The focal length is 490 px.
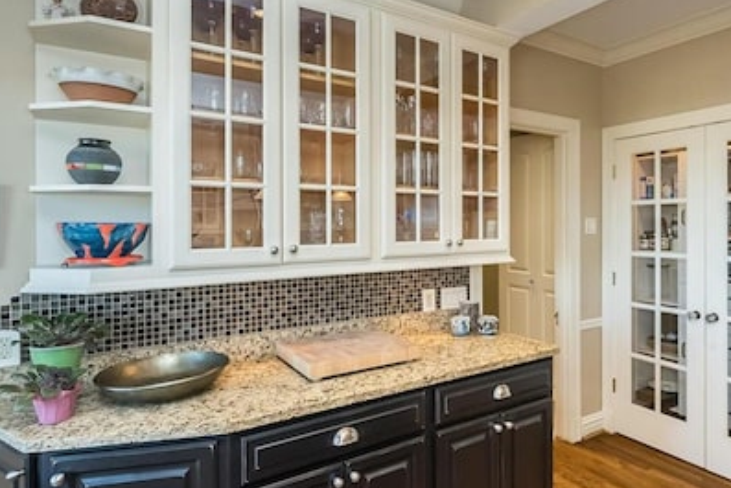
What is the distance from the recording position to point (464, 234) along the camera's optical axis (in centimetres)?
245

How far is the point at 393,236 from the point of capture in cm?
222

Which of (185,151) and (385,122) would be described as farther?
(385,122)

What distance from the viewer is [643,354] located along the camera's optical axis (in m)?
3.12

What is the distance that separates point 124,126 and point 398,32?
118 cm

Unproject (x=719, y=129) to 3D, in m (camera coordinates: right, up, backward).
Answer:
(2.09, 0.67, -2.61)

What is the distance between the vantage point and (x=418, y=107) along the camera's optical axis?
228 cm

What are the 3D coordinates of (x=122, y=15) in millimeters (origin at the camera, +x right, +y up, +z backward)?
(-850, 821, -1916)

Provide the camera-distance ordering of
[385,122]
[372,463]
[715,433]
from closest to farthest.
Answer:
1. [372,463]
2. [385,122]
3. [715,433]

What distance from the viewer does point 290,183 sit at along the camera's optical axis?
1992 millimetres

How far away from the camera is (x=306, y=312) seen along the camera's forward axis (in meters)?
2.32

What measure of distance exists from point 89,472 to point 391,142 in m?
1.55

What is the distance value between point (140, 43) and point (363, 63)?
2.72ft

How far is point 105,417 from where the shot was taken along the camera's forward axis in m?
1.63

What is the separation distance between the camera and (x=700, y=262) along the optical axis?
2.73m

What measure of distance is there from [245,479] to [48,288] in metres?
0.87

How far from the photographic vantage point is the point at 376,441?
181cm

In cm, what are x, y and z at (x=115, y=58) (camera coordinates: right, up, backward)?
(-93, 71, -204)

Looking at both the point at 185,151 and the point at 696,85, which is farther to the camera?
the point at 696,85

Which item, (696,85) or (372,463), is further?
(696,85)

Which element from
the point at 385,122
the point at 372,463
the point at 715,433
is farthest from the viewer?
the point at 715,433

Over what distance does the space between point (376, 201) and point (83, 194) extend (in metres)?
1.09

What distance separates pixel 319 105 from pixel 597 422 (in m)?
2.88
